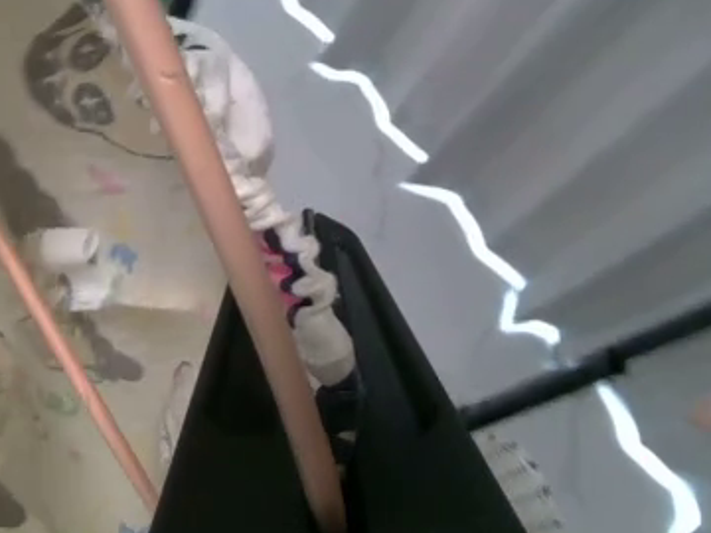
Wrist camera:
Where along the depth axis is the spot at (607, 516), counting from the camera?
1.50 meters.
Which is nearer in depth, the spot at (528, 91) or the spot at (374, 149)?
The spot at (528, 91).
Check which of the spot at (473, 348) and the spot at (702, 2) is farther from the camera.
The spot at (473, 348).
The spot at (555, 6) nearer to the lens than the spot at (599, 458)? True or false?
True.
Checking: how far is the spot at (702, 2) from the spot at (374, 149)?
0.75 meters.
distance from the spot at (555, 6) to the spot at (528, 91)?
0.18 meters.
